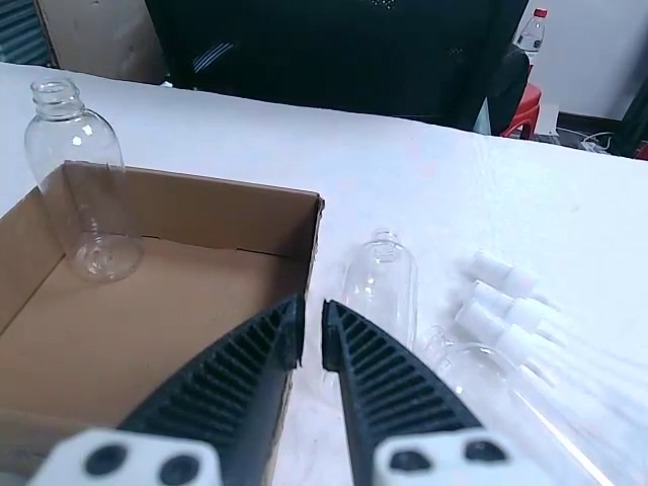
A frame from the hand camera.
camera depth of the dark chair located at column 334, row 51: 0.522 meters.
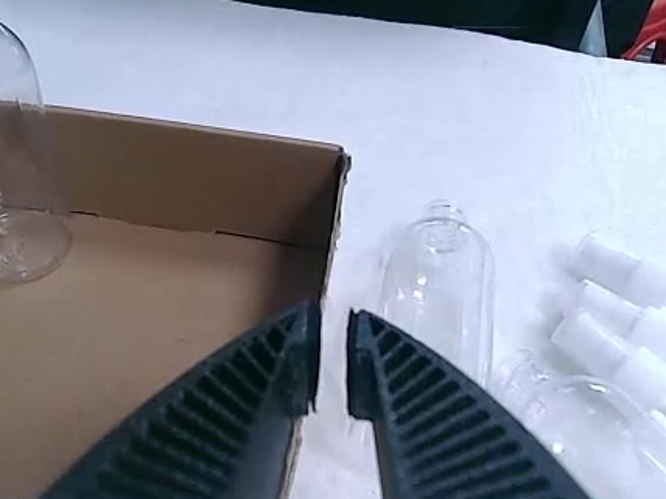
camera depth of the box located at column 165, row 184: 0.276 meters.
